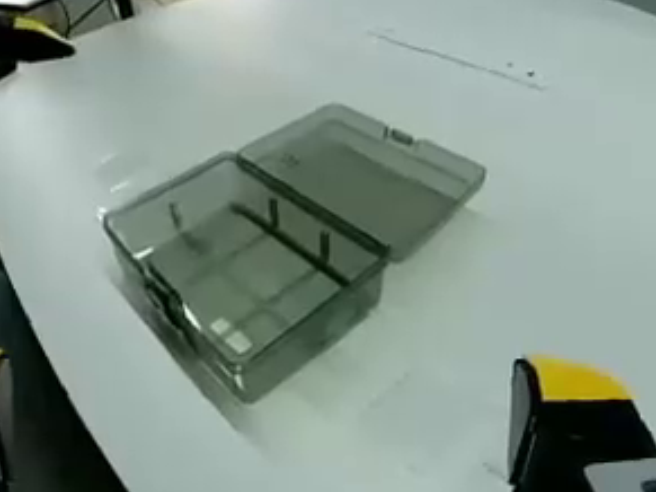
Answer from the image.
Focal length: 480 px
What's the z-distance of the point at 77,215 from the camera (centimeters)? Somewhere near 37.9 cm.
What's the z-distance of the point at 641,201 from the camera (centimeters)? Somewhere near 37.2 cm.
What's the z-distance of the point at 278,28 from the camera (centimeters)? Somewhere near 70.7 cm.
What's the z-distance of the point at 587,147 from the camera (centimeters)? Somewhere near 43.8 cm.
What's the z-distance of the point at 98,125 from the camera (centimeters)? Somewhere near 49.8 cm.
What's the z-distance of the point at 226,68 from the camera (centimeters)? Somewhere near 59.4 cm.
